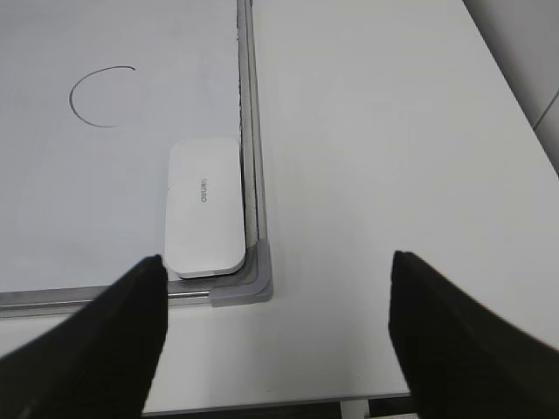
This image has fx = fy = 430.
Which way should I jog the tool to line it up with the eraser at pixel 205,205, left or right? With the gripper as reference, the eraser at pixel 205,205 sits to the left.
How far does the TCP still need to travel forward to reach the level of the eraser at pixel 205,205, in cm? Projected onto the approach axis, the distance from the fingertips to the eraser at pixel 205,205 comes to 20.6 centimeters.
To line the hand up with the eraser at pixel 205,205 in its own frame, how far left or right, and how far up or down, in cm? The alignment correction needed for the eraser at pixel 205,205 in the end effector's frame is 5.3 centimeters to the left and 7.6 centimeters down.
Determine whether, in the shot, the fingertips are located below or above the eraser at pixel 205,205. The fingertips appear below the eraser at pixel 205,205 in the shot.
